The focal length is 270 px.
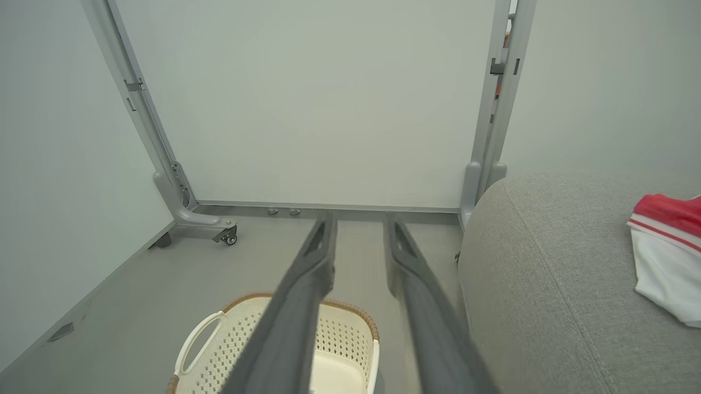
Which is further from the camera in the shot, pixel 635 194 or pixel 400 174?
pixel 400 174

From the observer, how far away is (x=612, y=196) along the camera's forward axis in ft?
1.133

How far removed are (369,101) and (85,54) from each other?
0.662 meters

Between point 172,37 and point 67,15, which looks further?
point 172,37

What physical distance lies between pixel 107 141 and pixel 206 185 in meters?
0.313

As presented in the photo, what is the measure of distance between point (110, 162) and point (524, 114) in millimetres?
1025

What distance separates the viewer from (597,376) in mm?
199

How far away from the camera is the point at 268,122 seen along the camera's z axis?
30.05 inches

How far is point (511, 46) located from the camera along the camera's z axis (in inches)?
22.96

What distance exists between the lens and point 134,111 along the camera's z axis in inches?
27.35

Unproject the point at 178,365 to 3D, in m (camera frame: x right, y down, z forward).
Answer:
(-0.252, 0.248, 0.381)

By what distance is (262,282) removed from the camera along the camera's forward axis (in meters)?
0.711

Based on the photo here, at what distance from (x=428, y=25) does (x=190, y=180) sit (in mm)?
857

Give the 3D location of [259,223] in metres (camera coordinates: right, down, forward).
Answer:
(-0.320, 0.098, 0.944)

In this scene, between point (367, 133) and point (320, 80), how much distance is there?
18.3 centimetres

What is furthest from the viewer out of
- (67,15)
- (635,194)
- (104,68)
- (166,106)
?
(166,106)

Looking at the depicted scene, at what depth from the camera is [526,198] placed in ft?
1.295

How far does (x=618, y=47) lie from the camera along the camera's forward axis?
538mm

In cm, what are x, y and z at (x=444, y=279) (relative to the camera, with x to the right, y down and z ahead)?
(23.6, 21.1, 67.4)

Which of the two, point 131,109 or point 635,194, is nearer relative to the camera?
point 635,194

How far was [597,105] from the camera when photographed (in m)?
0.603

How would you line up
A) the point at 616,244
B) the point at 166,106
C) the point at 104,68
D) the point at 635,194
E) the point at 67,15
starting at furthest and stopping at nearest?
the point at 166,106, the point at 104,68, the point at 67,15, the point at 635,194, the point at 616,244

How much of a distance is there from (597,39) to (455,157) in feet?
1.241
